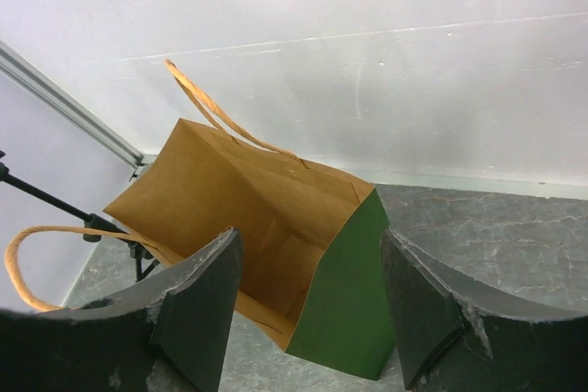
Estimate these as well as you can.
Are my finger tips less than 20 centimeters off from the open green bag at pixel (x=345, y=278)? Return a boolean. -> true
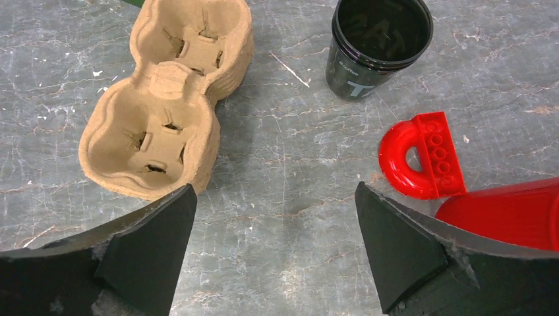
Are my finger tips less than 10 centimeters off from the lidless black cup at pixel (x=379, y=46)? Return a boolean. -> false
